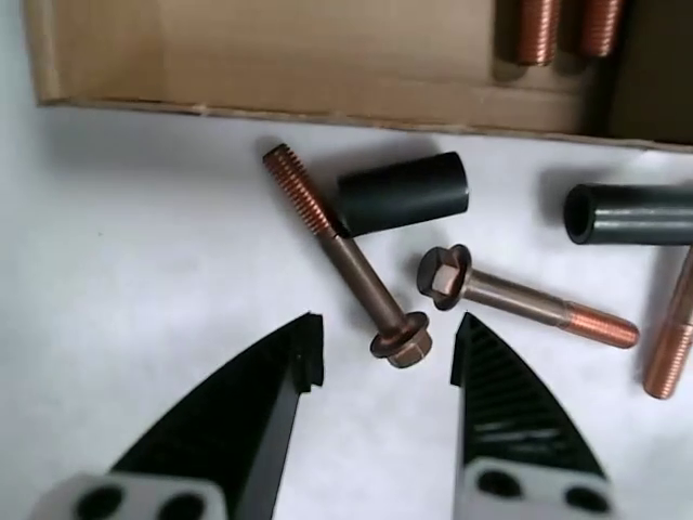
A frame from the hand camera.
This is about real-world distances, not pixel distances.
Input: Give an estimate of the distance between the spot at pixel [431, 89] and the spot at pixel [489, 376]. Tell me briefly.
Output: Close to 8.7 centimeters.
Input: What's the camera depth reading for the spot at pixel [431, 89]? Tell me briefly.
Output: 14.8 centimeters, roughly.
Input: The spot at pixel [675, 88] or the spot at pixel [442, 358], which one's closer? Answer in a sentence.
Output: It's the spot at pixel [675, 88].
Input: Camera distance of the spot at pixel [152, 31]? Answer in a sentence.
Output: It's about 13.6 centimeters away.
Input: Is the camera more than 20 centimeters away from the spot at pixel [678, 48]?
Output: No.
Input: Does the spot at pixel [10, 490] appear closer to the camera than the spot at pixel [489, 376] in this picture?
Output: No.
